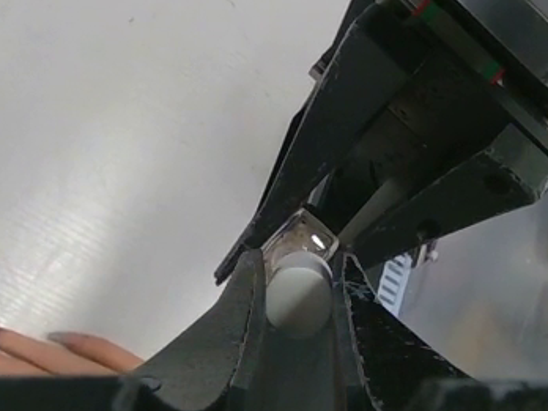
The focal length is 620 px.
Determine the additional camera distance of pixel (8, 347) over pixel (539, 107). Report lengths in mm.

260

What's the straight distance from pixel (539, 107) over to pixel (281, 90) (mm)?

448

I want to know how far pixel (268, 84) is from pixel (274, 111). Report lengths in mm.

28

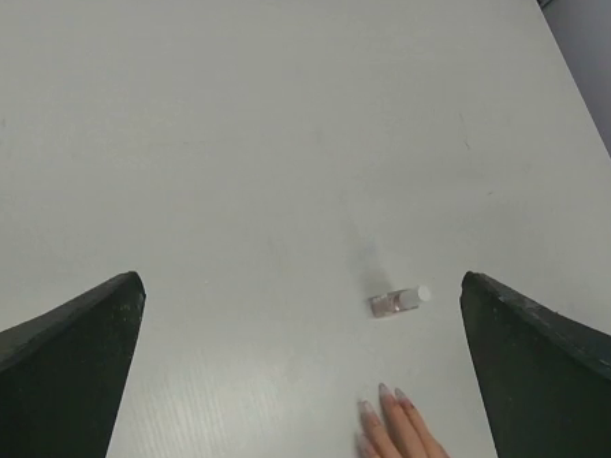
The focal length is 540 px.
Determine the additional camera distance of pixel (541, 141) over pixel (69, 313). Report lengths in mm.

648

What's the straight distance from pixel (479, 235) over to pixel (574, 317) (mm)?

164

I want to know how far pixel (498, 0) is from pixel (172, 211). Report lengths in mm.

641

